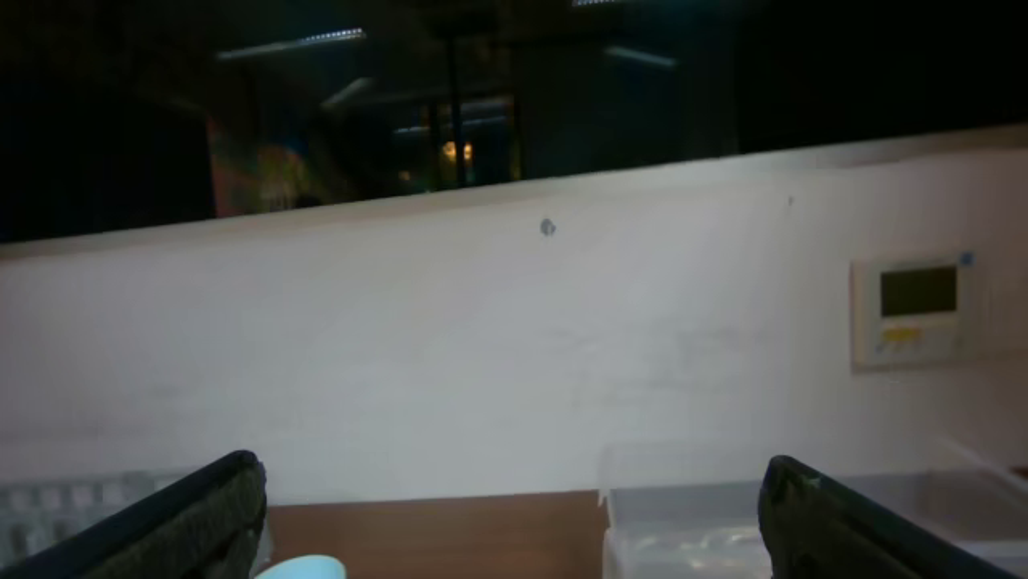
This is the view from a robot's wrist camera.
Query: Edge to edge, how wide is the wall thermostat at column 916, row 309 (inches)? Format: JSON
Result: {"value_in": 5.1}
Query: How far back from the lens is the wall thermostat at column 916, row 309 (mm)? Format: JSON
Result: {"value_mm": 573}
